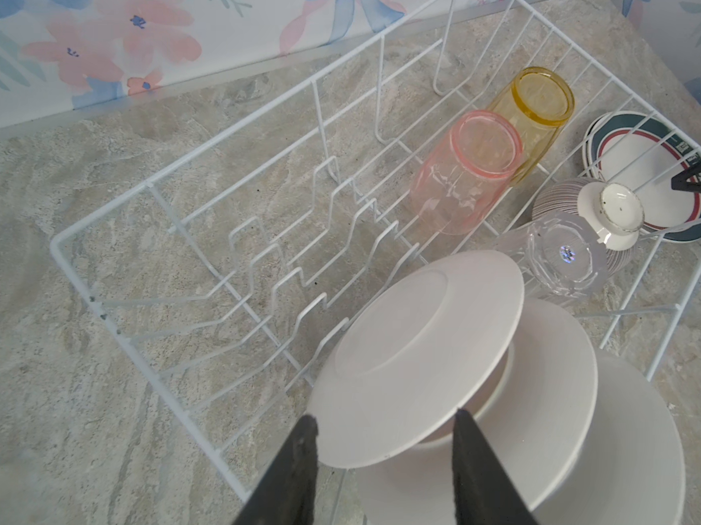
To get to the white plate at pixel (422, 348), what vertical direction in the photo does the pink tumbler at pixel (462, 178) need to move in?
Options: down | up
down
Is the pink tumbler at pixel (462, 178) placed to the right of the hand?
Options: No | Yes
Yes
In terms of horizontal position, is the white plate at pixel (422, 348) to the right of the gripper?
Options: Yes | No
Yes
Answer farther or closer: relative to the camera, which way must the white plate at pixel (422, 348) move to reach the pink tumbler at pixel (462, 178)?
Options: farther | closer
farther
